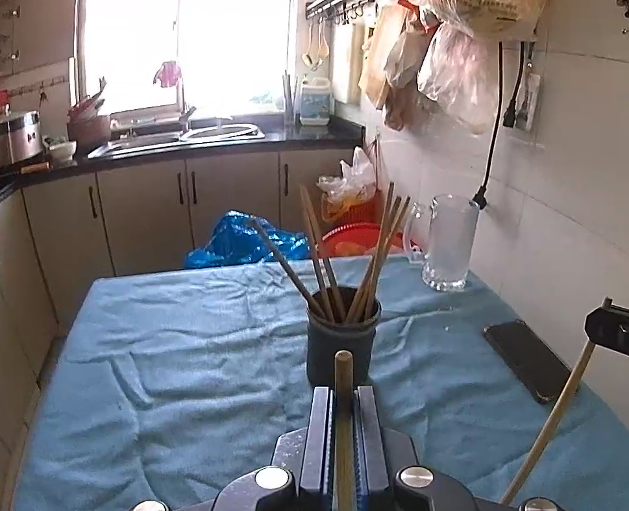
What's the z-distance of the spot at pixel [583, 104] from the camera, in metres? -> Somewhere near 0.545 m.
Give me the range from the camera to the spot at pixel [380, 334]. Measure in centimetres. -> Roughly 55.4 cm from the viewpoint.
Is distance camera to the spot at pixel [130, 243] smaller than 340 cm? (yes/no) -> Yes.
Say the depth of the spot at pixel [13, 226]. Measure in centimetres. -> 123.7 cm or so.
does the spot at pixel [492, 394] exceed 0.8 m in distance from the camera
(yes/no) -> No.
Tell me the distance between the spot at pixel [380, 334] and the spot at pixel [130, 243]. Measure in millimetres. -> It comes to 1316 mm.
